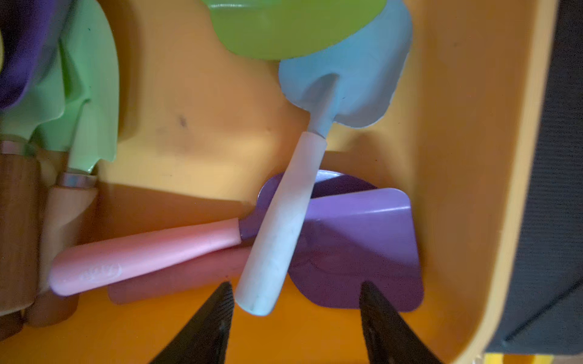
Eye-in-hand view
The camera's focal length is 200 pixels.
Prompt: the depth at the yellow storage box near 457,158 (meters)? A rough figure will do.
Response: 0.11

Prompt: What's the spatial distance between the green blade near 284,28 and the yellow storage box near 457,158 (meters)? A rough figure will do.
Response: 0.12

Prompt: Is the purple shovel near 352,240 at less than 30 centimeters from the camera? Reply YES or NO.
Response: YES

